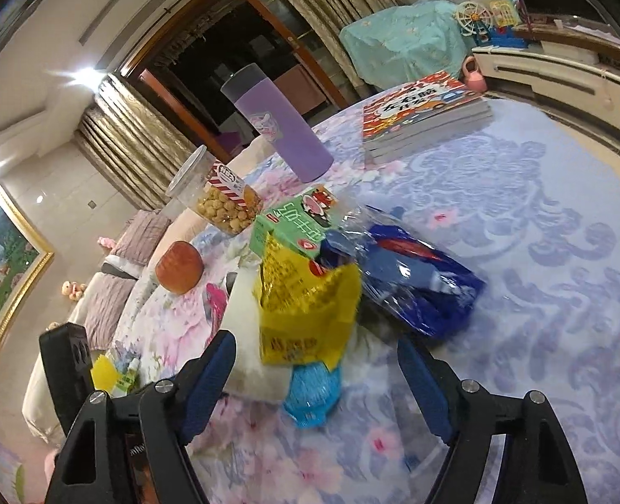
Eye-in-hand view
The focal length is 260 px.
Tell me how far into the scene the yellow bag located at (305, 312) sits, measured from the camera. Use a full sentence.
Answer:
The yellow bag located at (305, 312) lies at roughly 11.3 centimetres from the camera.
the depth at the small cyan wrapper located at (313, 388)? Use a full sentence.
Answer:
The small cyan wrapper located at (313, 388) appears at a camera distance of 13.4 centimetres.
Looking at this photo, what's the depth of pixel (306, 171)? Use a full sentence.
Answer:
The estimated depth of pixel (306, 171) from the camera is 37.2 centimetres.
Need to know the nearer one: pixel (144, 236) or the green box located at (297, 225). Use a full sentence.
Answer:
Of pixel (144, 236) and the green box located at (297, 225), the camera is closer to the green box located at (297, 225).
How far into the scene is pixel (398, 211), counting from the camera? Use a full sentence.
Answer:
Pixel (398, 211) appears at a camera distance of 21.1 centimetres.
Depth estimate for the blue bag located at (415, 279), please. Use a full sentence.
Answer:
The distance from the camera to the blue bag located at (415, 279) is 11.2 centimetres.
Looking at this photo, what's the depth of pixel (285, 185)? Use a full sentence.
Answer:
From where the picture was taken, pixel (285, 185) is about 43.2 centimetres away.
